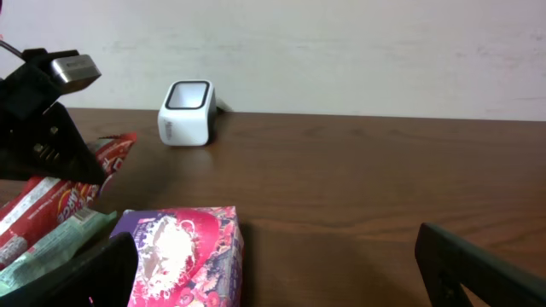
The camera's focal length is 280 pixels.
forward reach from fingertips to the package at (188, 239) (centimeters) = 11.5
the package at (188, 239) lateral side vs the fingertips = left
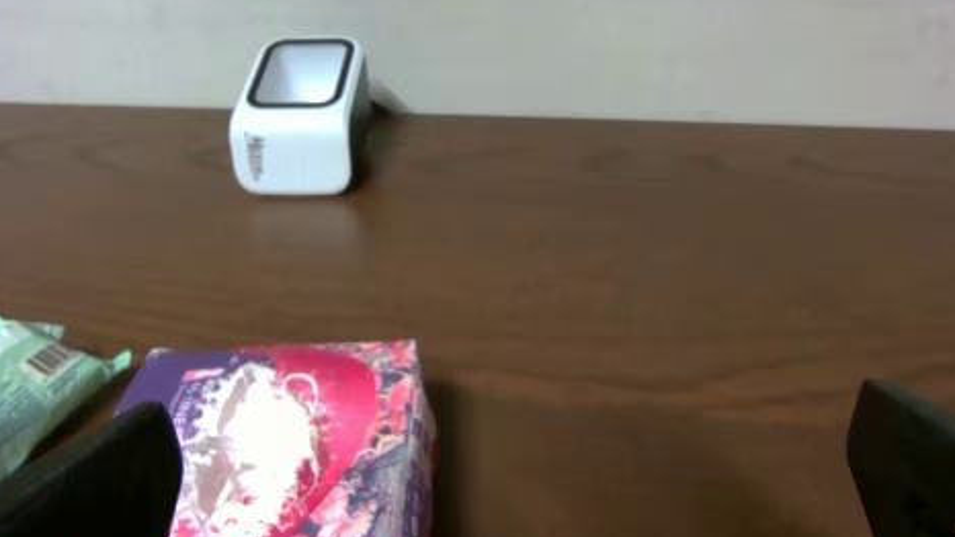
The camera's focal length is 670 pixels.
forward reach from fingertips to the package at (304, 421) (centimeters) = 11.4
the package at (304, 421) lateral side vs the fingertips = left
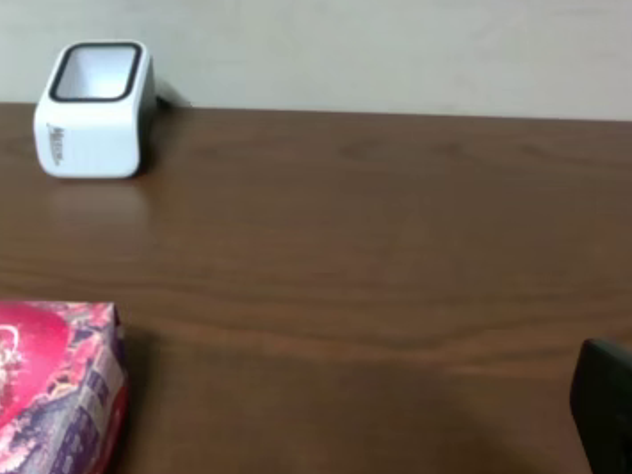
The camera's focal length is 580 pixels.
forward reach from fingertips to the package at (47, 346) (centimeters) = 12.8
the package at (47, 346) lateral side vs the fingertips = left
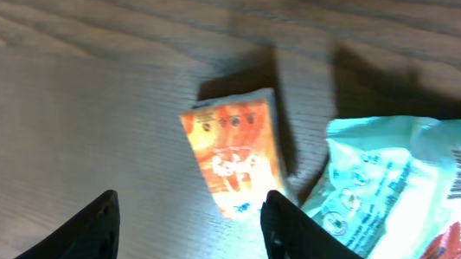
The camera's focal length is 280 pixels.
forward reach from fingertips to the long red packet at (228, 124) (centimeters) = 5.7
the mint-green packet at (384, 202) lateral side vs the fingertips = right
